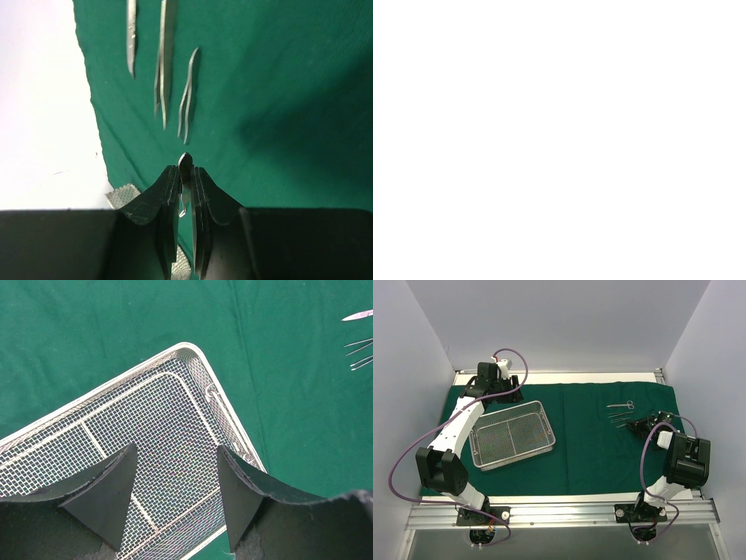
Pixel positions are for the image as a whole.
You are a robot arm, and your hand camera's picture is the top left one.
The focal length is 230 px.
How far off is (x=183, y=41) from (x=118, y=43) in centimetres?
11.4

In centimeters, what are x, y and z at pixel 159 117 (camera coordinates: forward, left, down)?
(24.2, 2.8, -2.3)

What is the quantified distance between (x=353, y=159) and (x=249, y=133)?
2.23 inches

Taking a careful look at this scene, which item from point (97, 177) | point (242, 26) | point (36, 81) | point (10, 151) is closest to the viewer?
point (242, 26)

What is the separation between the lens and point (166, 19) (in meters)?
0.147

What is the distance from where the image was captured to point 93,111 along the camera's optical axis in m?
0.534

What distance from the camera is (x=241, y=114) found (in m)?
0.140

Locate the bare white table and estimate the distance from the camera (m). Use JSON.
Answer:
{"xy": [45, 116], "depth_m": 0.650}

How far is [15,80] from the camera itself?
49.9cm

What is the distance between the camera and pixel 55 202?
3.078ft

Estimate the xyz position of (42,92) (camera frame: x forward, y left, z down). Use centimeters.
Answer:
(57.1, 35.8, -11.9)

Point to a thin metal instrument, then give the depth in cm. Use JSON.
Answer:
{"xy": [185, 162], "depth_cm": 13.5}

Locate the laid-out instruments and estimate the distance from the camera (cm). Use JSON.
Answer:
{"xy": [162, 62], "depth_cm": 17.4}

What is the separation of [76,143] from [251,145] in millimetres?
868

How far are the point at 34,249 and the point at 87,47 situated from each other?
1.211ft

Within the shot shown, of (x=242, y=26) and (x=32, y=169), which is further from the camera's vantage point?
(x=32, y=169)

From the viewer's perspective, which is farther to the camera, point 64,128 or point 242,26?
point 64,128

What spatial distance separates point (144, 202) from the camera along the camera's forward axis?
0.085 metres

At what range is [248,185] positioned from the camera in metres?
0.168

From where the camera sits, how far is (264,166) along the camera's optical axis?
14.5 cm
